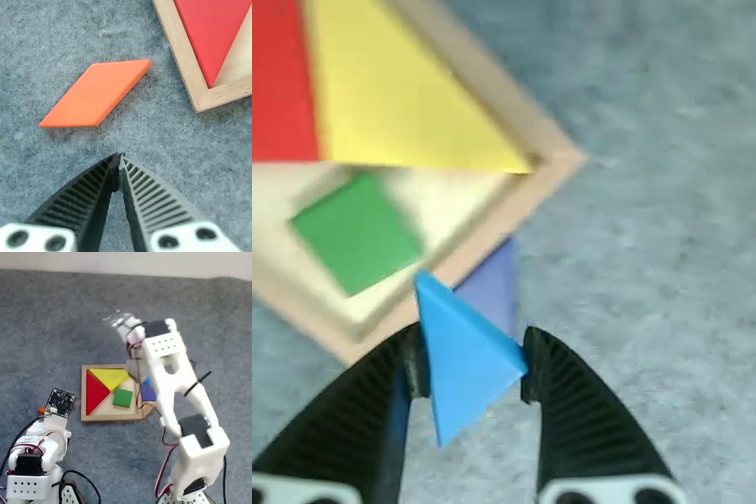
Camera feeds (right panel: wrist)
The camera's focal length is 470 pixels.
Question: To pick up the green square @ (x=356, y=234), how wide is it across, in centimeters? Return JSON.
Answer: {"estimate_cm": 3.5}

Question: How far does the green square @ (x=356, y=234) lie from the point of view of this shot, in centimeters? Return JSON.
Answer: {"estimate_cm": 16.6}

